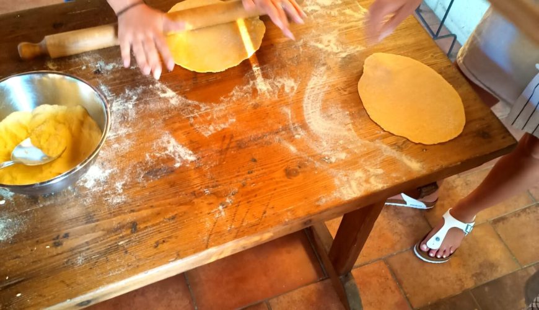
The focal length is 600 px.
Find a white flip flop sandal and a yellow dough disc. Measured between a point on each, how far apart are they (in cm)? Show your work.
White flip flop sandal: pixel (441, 237), depth: about 181.5 cm
Yellow dough disc: pixel (411, 98), depth: about 137.5 cm
Gap across the image: about 42.2 cm
Depth gap = 181.5 - 137.5 = 44.0 cm
Straight-line distance = sqrt(gap across the image^2 + depth gap^2) = sqrt(42.2^2 + 44.0^2) = 61.0 cm
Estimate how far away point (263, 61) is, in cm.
139.9
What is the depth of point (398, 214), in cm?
195.6
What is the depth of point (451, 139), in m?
1.296
